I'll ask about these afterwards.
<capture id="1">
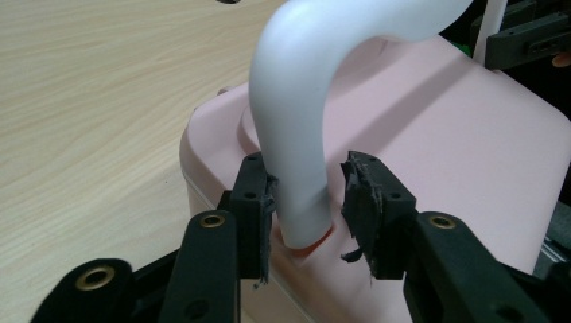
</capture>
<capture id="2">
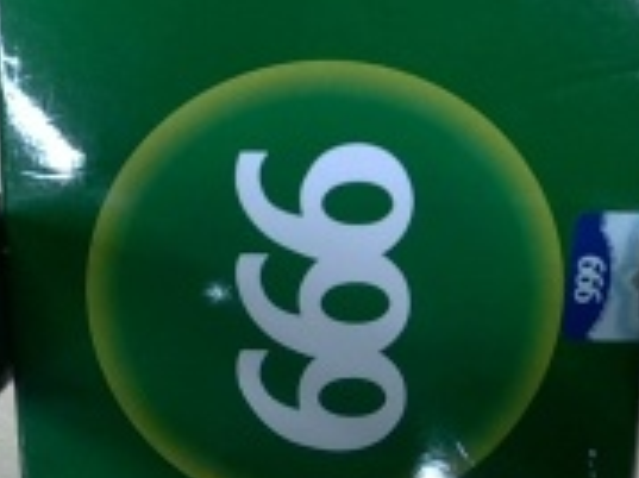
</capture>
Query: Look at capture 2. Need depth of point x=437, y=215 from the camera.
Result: 8.3 centimeters.
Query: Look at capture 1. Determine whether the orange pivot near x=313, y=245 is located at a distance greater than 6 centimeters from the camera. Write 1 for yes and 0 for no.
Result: 1
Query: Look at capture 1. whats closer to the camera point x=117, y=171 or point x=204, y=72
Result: Point x=117, y=171.
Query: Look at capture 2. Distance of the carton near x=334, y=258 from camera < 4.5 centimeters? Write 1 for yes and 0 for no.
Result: 0
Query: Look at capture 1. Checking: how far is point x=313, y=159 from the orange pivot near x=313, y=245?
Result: 3.1 centimeters.
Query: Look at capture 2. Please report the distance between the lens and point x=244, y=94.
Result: 7.9 centimeters.
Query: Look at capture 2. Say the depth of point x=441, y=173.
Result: 8.1 centimeters.
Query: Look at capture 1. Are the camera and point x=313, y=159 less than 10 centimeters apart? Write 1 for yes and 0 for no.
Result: 1
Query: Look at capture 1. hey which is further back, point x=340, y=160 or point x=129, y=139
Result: Point x=129, y=139.
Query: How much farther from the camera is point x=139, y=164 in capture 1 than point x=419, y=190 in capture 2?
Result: 18.7 centimeters.
